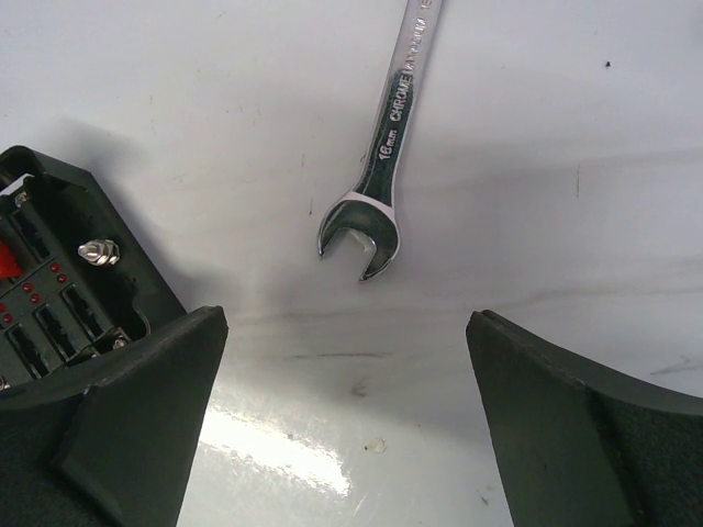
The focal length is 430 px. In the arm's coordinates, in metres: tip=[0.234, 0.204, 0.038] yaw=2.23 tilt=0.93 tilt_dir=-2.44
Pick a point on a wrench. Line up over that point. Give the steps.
Wrench: pixel (365, 211)
Going straight down, the gripper lands at: (344, 314)
Offset right in the picture ≈ 0.009 m
Offset up in the picture ≈ 0.041 m
Picture right, in the arm's axes = (cos(yaw), sin(yaw)) = (cos(2.23), sin(2.23)) = (-0.612, 0.790)
Picture up, in the arm's axes = (-sin(yaw), cos(yaw)) = (-0.790, -0.612)
Move = offset right * picture right + offset up * picture up = 0.009 * (-0.612, 0.790) + 0.041 * (-0.790, -0.612) = (-0.038, -0.018) m
Target = tip + move = (0.234, 0.204) + (-0.038, -0.018) = (0.196, 0.186) m
Length of the move = sqrt((-0.038)^2 + (-0.018)^2) = 0.042 m
Lined up before moving (within 0.02 m)? 0.042 >= 0.02, so no
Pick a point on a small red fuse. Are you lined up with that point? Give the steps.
Small red fuse: pixel (11, 269)
Going straight down, the gripper lands at: (344, 314)
Offset right in the picture ≈ -0.120 m
Offset up in the picture ≈ 0.017 m
Picture right, in the arm's axes = (cos(yaw), sin(yaw)) = (cos(2.23), sin(2.23)) = (-0.612, 0.790)
Picture up, in the arm's axes = (-sin(yaw), cos(yaw)) = (-0.790, -0.612)
Move = offset right * picture right + offset up * picture up = -0.120 * (-0.612, 0.790) + 0.017 * (-0.790, -0.612) = (0.060, -0.105) m
Target = tip + move = (0.234, 0.204) + (0.060, -0.105) = (0.294, 0.099) m
Length of the move = sqrt(0.060^2 + (-0.105)^2) = 0.121 m
Lined up (within 0.02 m)? 0.121 >= 0.02, so no
